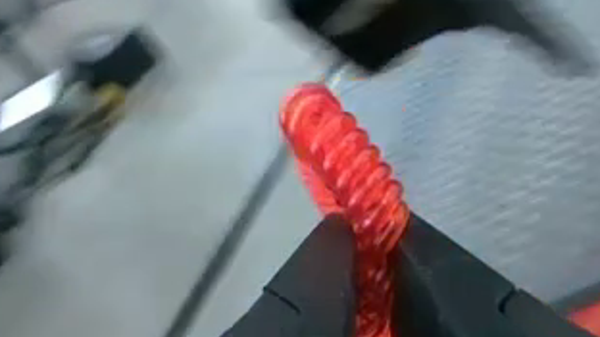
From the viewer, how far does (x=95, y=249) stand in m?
2.35

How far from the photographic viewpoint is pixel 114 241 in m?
2.31

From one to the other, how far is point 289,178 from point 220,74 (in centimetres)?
96.4

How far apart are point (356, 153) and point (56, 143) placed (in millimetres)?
3317

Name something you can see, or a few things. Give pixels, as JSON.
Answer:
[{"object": "red ring band", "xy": [343, 168]}]

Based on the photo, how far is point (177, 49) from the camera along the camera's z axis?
3262mm

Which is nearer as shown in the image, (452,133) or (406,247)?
(406,247)

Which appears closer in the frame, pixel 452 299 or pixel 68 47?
pixel 452 299

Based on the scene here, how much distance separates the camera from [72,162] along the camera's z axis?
2.95 m

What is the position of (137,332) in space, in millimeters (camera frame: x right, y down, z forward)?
(-483, 484, 1901)

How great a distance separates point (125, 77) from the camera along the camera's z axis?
325.4 centimetres

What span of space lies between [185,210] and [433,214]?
1970 millimetres

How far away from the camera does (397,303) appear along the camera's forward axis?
94 mm

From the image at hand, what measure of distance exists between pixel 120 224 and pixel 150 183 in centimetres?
19.6

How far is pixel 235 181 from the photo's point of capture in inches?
85.68

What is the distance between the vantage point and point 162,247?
2138 millimetres

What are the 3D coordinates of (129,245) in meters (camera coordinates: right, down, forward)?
(-0.599, 0.268, 2.235)

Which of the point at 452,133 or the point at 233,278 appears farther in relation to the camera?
the point at 233,278
